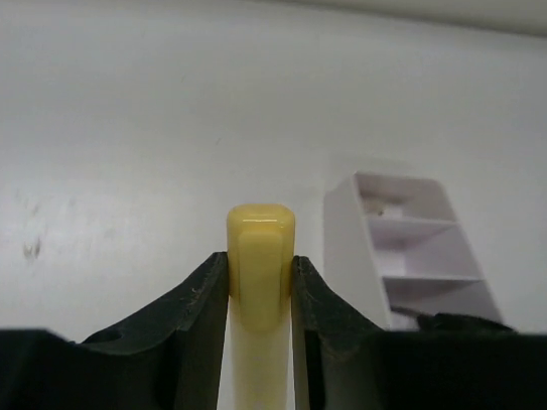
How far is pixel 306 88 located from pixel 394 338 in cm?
44.5

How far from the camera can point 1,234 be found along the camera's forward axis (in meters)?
0.340

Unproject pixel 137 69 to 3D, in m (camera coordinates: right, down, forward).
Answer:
(-0.141, -0.141, 0.411)

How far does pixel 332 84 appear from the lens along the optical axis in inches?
18.26

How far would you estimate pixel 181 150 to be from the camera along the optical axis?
1.310 ft

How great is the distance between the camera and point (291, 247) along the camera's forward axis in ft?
0.442

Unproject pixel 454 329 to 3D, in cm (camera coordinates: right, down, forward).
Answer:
(12.6, 8.7, 26.8)

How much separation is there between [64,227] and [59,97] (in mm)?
131

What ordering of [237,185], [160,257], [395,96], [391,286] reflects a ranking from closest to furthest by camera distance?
[391,286] < [160,257] < [237,185] < [395,96]

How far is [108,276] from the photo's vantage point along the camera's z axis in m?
0.351

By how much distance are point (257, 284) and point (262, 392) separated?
0.186ft

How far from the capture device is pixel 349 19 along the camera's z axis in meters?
0.493

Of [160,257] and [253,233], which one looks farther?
[160,257]

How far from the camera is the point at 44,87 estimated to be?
0.384m

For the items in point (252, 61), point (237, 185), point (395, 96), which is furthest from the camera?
point (395, 96)

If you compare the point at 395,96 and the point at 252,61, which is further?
the point at 395,96

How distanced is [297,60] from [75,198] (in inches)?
11.16

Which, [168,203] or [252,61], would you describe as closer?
[168,203]

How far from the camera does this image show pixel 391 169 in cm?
45.2

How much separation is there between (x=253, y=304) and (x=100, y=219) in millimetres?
271

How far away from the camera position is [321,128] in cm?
44.5

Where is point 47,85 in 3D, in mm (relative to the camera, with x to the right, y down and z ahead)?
(-220, -117, 385)

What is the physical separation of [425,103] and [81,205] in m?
0.407
